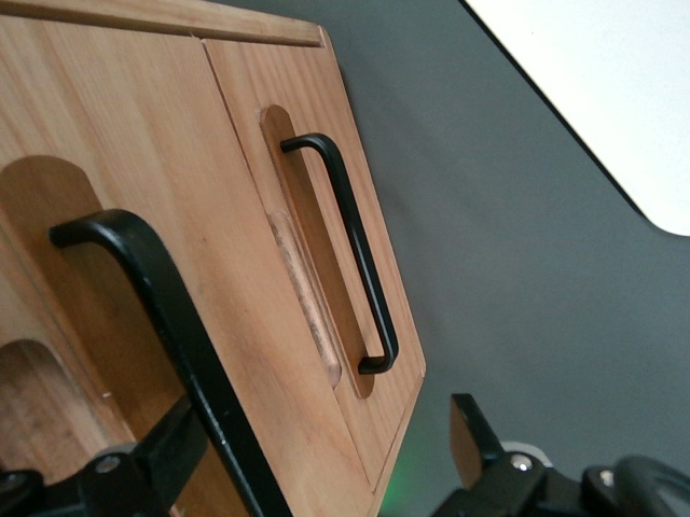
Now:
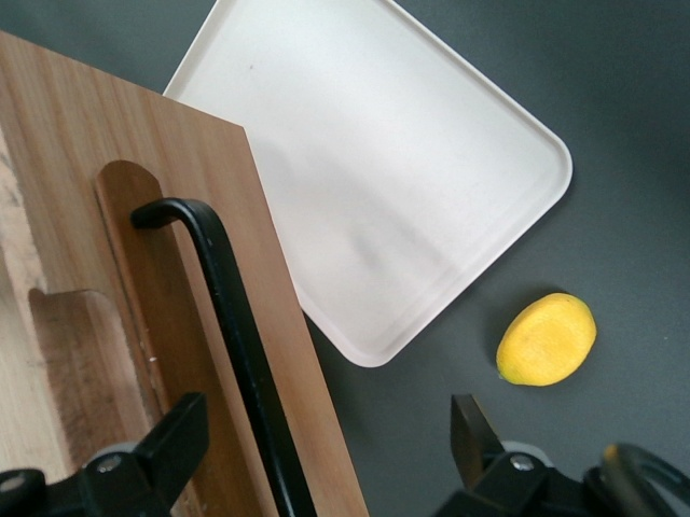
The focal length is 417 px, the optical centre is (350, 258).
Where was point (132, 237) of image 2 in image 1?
moved
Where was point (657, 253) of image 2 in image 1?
out of view
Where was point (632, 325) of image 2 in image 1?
out of view
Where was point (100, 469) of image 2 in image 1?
on the gripper
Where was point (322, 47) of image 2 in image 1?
out of view
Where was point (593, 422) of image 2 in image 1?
out of view
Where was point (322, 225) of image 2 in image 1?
[663, 16]
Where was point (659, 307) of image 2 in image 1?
out of view
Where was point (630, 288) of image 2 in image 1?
out of view
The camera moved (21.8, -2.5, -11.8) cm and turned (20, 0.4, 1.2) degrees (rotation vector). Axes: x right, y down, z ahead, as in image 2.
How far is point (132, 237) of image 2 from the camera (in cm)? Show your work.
Same point in image 1: it moved, so can't triangulate
Depth ~ 17.1 cm
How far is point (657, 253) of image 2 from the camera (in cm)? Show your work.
Same point in image 1: out of view, so can't triangulate
Depth ~ 31.4 cm
